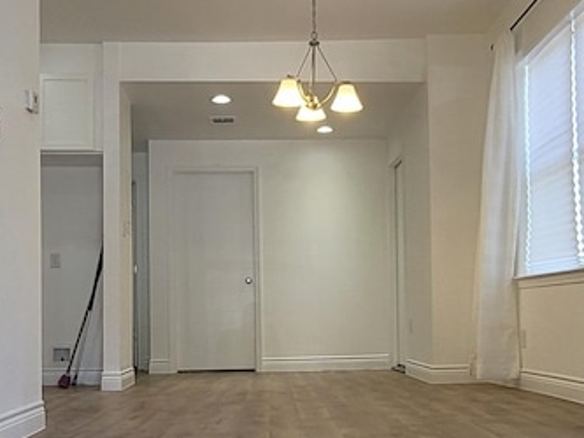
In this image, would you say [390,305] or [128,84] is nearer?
[128,84]

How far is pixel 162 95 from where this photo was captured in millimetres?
5763

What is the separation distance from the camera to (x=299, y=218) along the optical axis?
7061 millimetres

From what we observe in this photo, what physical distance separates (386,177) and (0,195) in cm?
468

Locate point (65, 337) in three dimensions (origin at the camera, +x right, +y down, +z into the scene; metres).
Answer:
(-1.85, 0.98, 6.01)

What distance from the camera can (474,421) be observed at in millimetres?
3211

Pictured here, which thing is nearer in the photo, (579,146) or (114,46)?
(579,146)

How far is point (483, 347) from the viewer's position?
4.68m

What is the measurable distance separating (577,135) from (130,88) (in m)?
3.24

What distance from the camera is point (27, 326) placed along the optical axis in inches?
122

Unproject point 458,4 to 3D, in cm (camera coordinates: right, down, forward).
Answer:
(110, -140, 496)

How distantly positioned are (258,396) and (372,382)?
1198 mm

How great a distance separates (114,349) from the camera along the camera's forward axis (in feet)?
17.2

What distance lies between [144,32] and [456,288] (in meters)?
2.86

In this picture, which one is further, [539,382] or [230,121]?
[230,121]

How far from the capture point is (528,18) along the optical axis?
4627mm

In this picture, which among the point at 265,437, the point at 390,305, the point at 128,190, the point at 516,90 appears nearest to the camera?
the point at 265,437

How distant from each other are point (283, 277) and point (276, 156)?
1.16 metres

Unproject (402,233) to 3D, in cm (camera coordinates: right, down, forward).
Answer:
(99, 14, 653)

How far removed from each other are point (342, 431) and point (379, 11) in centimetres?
307

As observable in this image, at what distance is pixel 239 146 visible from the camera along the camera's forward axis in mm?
7118

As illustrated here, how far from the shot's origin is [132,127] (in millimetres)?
6547

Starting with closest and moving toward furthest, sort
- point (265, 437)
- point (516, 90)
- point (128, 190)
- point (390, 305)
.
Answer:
point (265, 437), point (516, 90), point (128, 190), point (390, 305)
